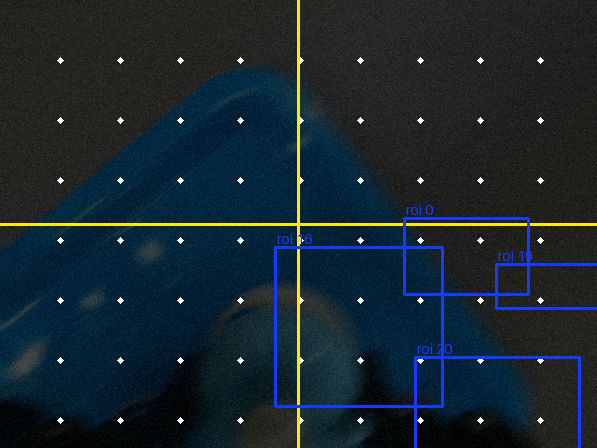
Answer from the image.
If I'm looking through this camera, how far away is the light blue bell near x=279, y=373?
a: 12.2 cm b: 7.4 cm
a
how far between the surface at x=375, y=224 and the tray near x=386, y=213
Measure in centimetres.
0.8 cm
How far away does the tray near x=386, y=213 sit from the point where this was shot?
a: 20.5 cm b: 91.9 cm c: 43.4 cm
a
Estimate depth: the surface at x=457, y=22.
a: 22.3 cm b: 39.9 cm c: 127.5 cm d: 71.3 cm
a
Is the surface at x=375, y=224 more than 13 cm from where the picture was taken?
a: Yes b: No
a
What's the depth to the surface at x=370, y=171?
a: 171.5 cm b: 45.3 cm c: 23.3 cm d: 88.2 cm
c
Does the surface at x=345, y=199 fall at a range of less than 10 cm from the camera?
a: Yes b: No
b
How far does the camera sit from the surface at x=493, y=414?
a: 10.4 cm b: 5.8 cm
a
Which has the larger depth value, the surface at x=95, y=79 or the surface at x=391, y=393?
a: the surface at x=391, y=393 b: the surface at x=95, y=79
b
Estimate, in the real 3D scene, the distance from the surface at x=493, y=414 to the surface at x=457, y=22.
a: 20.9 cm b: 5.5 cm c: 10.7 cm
a
